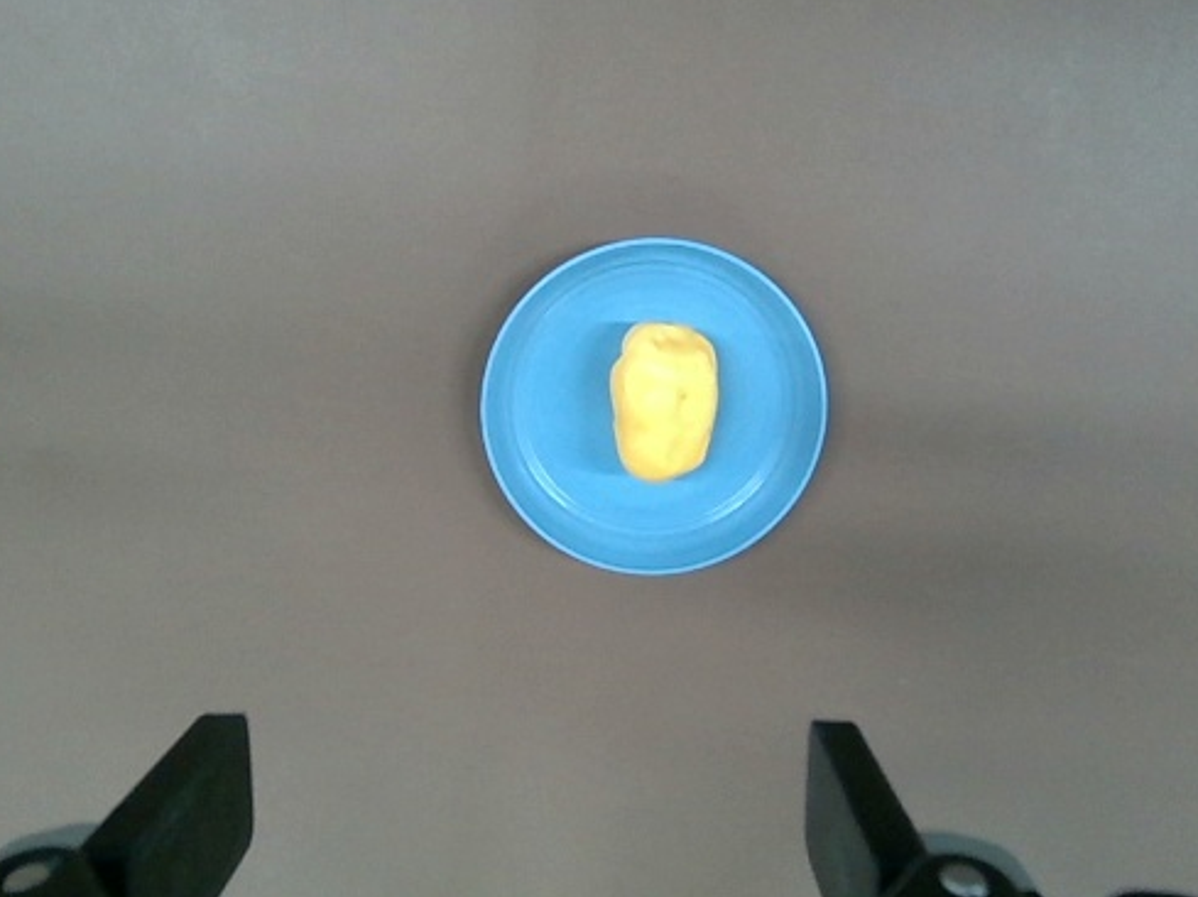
1. Would the gripper need to open less wide for the lumpy yellow potato than for the blue plate at (559,471)?
yes
2. Set down on a tray, which would leave less free space on it, the blue plate at (559,471) or the lumpy yellow potato?
the blue plate
